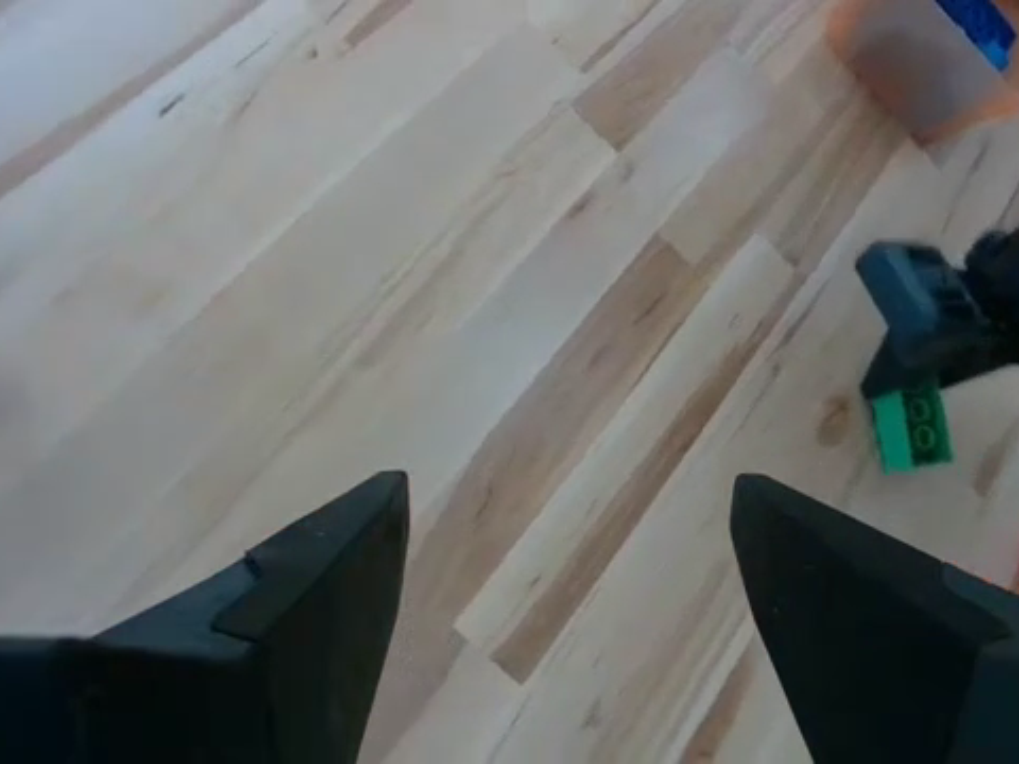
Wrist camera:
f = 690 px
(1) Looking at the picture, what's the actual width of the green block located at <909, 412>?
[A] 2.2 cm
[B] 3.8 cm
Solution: [B]
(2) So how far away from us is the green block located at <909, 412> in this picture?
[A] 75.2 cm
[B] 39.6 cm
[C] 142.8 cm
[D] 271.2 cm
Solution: [B]
